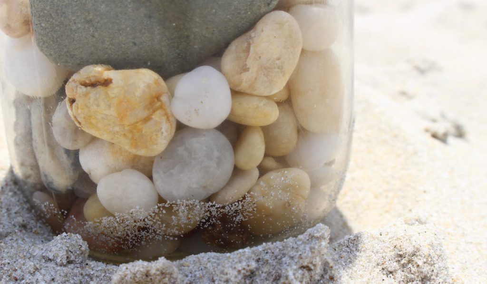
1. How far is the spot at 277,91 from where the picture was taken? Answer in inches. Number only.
7.5
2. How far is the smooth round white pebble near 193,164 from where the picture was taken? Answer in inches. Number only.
7.3
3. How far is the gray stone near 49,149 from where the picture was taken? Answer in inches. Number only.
8.0
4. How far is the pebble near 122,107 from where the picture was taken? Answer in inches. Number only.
7.1
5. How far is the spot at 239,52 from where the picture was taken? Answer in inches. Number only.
7.3
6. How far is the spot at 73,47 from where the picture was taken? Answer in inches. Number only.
7.2
